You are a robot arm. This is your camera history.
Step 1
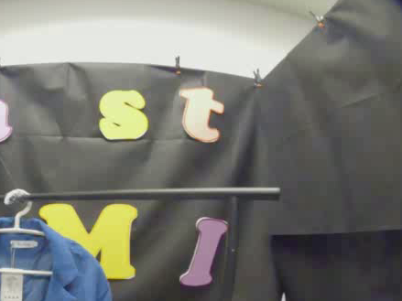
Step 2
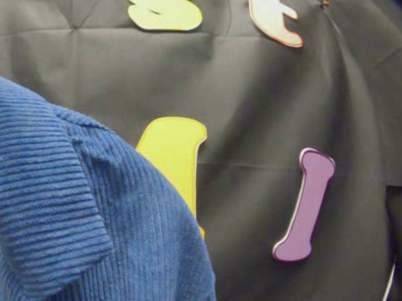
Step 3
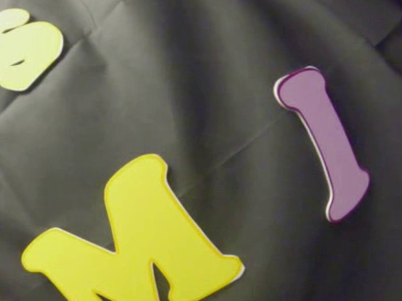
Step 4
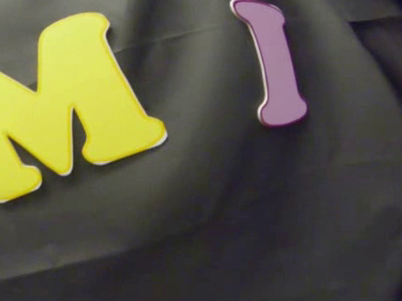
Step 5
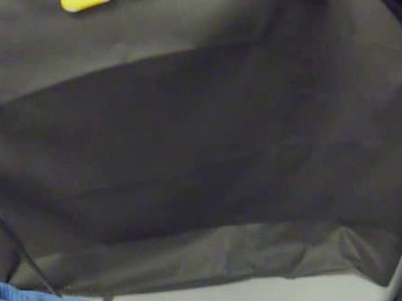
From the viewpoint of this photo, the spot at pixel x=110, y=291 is 968 mm away.
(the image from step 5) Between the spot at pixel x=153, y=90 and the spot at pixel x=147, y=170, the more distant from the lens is the spot at pixel x=147, y=170.
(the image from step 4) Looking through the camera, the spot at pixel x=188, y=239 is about 581 mm away.
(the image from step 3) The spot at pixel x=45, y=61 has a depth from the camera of 554 mm.
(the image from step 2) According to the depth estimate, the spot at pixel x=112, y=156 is 157 mm from the camera.
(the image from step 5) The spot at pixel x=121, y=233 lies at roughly 942 mm from the camera.
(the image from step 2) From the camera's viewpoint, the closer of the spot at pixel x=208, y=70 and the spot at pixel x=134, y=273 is the spot at pixel x=134, y=273.
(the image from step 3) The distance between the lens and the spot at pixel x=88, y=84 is 543 mm.
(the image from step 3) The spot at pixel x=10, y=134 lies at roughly 524 mm from the camera.
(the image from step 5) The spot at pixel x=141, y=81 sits 670 mm from the camera.
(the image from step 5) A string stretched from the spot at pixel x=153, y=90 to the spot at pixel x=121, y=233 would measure 571 mm.
